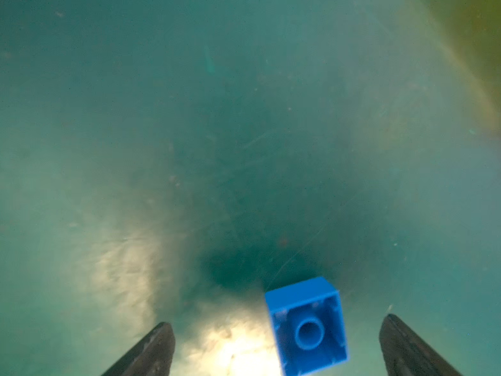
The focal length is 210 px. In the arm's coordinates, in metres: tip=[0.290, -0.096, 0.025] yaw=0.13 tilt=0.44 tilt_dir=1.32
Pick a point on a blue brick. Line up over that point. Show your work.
Blue brick: pixel (305, 309)
Going straight down, the gripper lands at: (270, 324)
Gap right in the image ≈ 0.017 m
Gap up in the image ≈ 0.004 m
Image right, in the arm's axes = (cos(yaw), sin(yaw)) = (cos(0.13), sin(0.13)) = (0.992, 0.130)
Image up, in the arm's axes = (-sin(yaw), cos(yaw)) = (-0.130, 0.992)
Move = gap right × image right + gap up × image up = 0.017 × (0.992, 0.130) + 0.004 × (-0.130, 0.992) = (0.016, 0.006) m
Goal = tip + move = (0.290, -0.096) + (0.016, 0.006) = (0.306, -0.090) m
Length of the move = √(0.016² + 0.006²) = 0.017 m
Lined up before the move (within 0.02 m)? 0.017 < 0.02, so yes
